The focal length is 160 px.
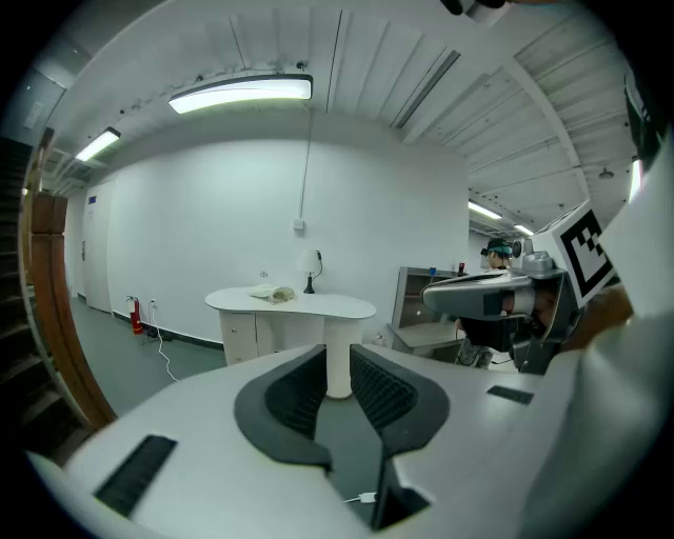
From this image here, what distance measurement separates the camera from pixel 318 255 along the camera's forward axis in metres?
1.260

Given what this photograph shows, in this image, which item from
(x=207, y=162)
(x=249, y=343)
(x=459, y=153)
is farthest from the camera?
(x=459, y=153)

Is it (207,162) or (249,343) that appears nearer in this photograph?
(249,343)

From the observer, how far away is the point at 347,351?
991 millimetres

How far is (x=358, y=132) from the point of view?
132.5 centimetres

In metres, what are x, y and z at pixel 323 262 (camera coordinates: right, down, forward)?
(-0.123, -0.060, 1.440)

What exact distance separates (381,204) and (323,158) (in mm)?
712

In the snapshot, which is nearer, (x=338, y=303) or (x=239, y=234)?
(x=338, y=303)

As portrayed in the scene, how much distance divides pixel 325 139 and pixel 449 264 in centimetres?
189.3

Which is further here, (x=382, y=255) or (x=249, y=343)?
(x=382, y=255)

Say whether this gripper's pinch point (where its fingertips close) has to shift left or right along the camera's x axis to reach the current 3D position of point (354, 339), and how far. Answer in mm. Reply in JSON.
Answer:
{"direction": "right", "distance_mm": 104}

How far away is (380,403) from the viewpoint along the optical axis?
0.071m

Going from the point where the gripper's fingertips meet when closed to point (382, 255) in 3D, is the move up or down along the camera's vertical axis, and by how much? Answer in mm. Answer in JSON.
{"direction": "up", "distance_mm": 189}

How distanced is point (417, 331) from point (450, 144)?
2254mm

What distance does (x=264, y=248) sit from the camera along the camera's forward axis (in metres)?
1.359

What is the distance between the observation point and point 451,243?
5.242 ft

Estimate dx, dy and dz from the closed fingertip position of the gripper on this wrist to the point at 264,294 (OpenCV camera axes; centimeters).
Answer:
(-49.6, 11.6, 89.8)

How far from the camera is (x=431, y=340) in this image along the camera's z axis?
1.268 m

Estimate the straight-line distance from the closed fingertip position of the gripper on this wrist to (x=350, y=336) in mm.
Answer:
944

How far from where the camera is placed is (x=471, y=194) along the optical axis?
7.276ft

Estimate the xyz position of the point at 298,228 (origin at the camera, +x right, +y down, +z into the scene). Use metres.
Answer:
(-0.347, -0.361, 1.376)

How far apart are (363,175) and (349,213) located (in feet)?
1.366

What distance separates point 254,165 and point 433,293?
1735 mm

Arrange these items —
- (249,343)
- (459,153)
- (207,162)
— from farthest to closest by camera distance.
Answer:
(459,153)
(207,162)
(249,343)

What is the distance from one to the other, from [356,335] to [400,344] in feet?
2.072

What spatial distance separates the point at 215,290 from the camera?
52.59 inches

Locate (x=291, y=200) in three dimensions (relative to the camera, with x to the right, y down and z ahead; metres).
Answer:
(-0.416, -0.621, 1.336)
